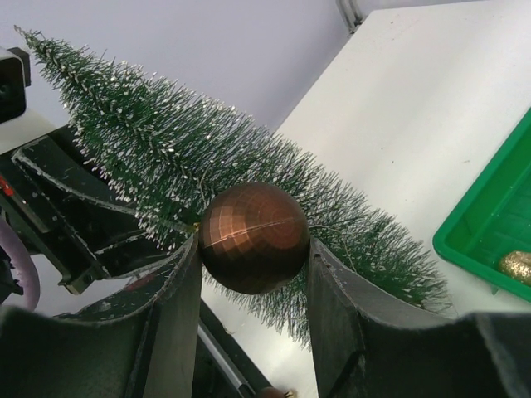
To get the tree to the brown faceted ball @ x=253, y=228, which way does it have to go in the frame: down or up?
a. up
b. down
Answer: b
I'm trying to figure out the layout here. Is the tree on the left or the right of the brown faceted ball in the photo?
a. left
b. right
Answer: a
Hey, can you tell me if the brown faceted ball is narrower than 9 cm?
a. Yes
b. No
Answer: a
